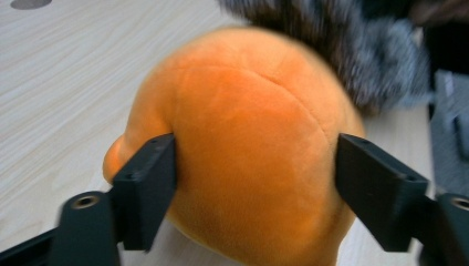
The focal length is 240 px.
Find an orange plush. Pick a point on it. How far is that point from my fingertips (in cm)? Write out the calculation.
Where the fingertips would meet: at (255, 149), depth ≈ 11.4 cm
Orange plush: at (245, 94), depth ≈ 8.2 cm
Forward = object depth − fingertip depth = 8.2 − 11.4 = -3.2 cm
Right of the fingertips ≈ -0.6 cm
Down from the fingertips ≈ -2.1 cm
Total distance = √(forward² + right² + down²) = √((-3.2)² + (-0.6)² + (-2.1)²) = 3.9 cm
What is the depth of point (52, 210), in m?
0.156
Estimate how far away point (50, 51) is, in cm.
26.6
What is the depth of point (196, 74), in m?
0.088
